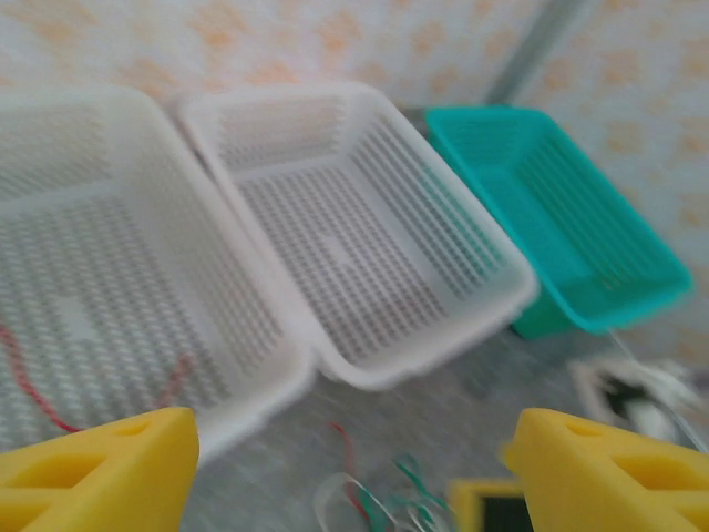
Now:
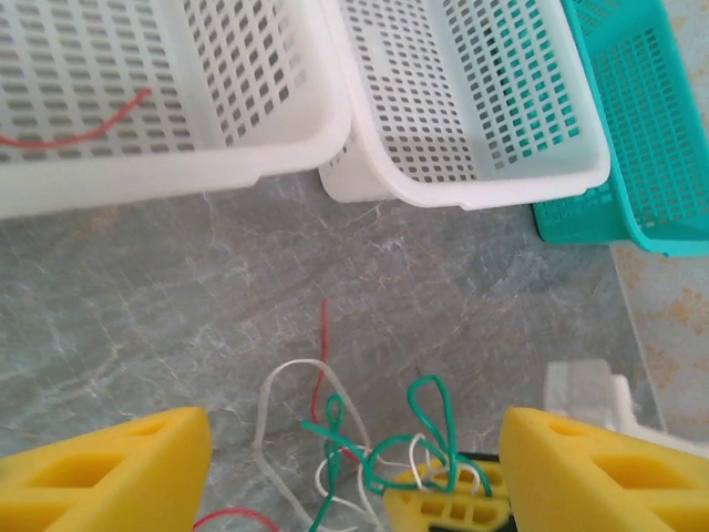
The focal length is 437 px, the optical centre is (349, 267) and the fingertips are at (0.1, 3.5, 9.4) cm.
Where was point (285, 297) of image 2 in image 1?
[314, 468]
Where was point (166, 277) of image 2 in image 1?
[227, 486]
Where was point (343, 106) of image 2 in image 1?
[305, 342]
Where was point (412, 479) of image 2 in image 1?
out of view
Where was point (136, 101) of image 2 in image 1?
[184, 368]
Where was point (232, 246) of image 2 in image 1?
[267, 444]
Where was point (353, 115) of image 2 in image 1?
[313, 344]
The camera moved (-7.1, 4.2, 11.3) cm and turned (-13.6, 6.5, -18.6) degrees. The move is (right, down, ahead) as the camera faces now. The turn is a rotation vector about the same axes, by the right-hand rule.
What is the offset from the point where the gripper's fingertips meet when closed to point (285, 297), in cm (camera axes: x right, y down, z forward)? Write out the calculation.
Same point in image 1: (314, 468)
Lens distortion: small
Without the rotation = (314, 468) rotated by (13.6, -6.5, 18.6) degrees = (225, 330)
Parallax in x = 225 - 285 = -60 px
Pixels from centre = 225 - 349 = -124 px
Depth = (focal length * move right - pixels from centre * move ahead) / parallax = (437 * (-7.1) - (-124) * 11.3) / (-60) = (-3102.7 - (-1401.2)) / (-60) = -1701.5 / (-60) = 28.4 cm
Right of the camera = (x - centre x) * depth / focal length = (285 - 349) * 28.4 / 437 = -4.2 cm
Down from the camera = (y - centre y) * depth / focal length = (297 - 267) * 28.4 / 437 = 1.9 cm
Offset = (right, down, depth) - fingertips = (-4.2, 1.9, 28.4) - (0.1, 3.5, 9.4) = (-4.3, -1.6, 19.0) cm
If I closed now, would that point be between the fingertips? no
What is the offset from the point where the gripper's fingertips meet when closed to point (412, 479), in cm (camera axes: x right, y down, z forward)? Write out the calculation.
Same point in image 1: out of view, so can't triangulate
Estimated depth: about 22.3 cm
Right of the camera = (x - centre x) * depth / focal length = (412 - 349) * 22.3 / 437 = 3.2 cm
Down from the camera = (y - centre y) * depth / focal length = (479 - 267) * 22.3 / 437 = 10.8 cm
Offset = (right, down, depth) - fingertips = (3.2, 10.8, 22.3) - (0.1, 3.5, 9.4) = (3.1, 7.3, 12.9) cm
If I closed now, would that point be between the fingertips? no
